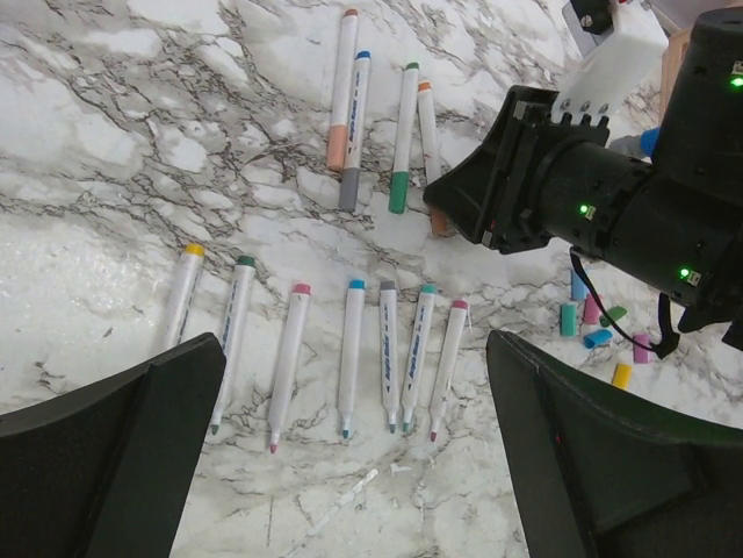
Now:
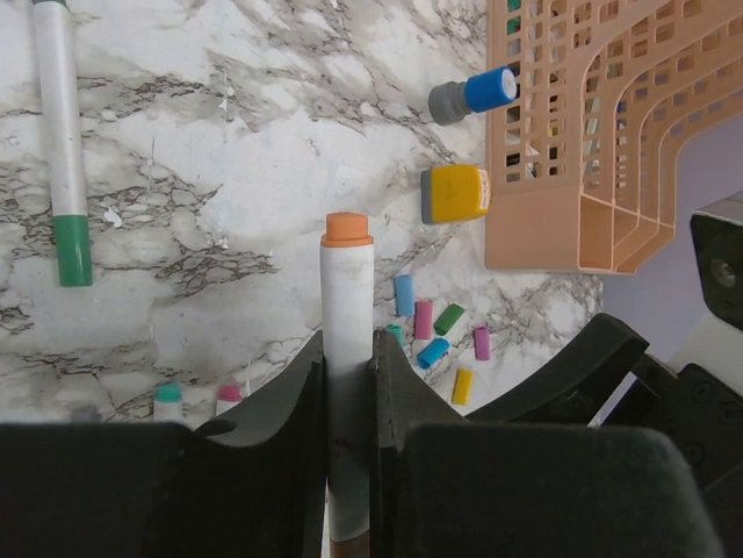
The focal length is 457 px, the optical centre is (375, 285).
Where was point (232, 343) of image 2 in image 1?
[464, 276]
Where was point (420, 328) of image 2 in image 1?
[588, 315]
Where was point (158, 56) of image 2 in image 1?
[449, 99]
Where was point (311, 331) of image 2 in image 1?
[511, 287]
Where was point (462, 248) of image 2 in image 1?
hidden
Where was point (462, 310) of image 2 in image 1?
[623, 313]
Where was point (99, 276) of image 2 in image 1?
[405, 211]
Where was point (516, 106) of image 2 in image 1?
hidden
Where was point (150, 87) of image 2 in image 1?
[443, 115]
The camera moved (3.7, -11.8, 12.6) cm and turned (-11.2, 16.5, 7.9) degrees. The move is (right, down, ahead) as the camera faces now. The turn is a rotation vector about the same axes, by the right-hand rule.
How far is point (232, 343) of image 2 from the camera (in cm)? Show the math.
Same point in image 1: (464, 276)
Lens distortion: small
With the camera's turn undone = (464, 276) rotated by (11.2, -16.5, -7.9) degrees = (323, 182)
Disparity in y = 182 - 343 = -161 px
Pixels from centre = 182 - 285 = -103 px
Depth = (focal length · move down - pixels from centre · move ahead) / disparity = (457 · (-11.8) - (-103) · 12.6) / (-161) = (-5392.6 - (-1297.8)) / (-161) = -4094.8 / (-161) = 25.4 cm
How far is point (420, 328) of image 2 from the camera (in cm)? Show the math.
Same point in image 1: (588, 315)
Lens distortion: small
With the camera's turn undone = (588, 315) rotated by (11.2, -16.5, -7.9) degrees = (441, 207)
Disparity in y = 207 - 328 = -121 px
Pixels from centre = 207 - 285 = -78 px
Depth = (focal length · move down - pixels from centre · move ahead) / disparity = (457 · (-11.8) - (-78) · 12.6) / (-121) = (-5392.6 - (-982.8)) / (-121) = -4409.8 / (-121) = 36.4 cm
